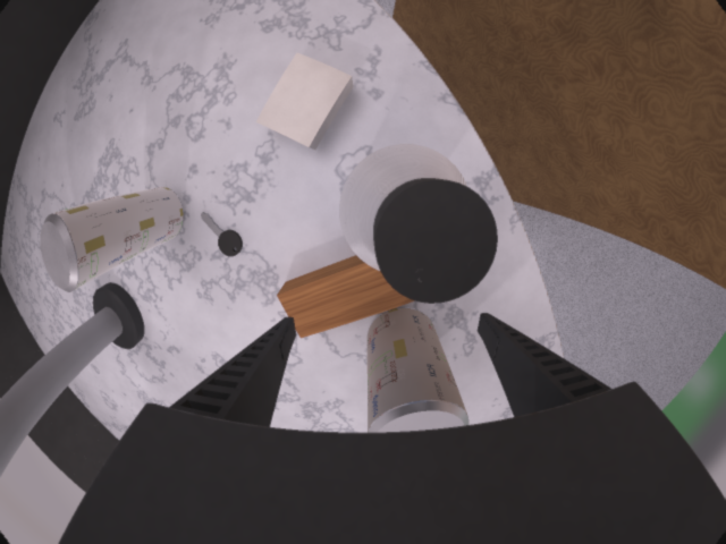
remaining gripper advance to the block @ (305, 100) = 7.8 cm
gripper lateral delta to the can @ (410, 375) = 1.6 cm right
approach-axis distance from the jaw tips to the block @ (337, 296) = 7.7 cm
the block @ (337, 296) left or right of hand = left
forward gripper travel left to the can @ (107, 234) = 0.5 cm
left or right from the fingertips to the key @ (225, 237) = left
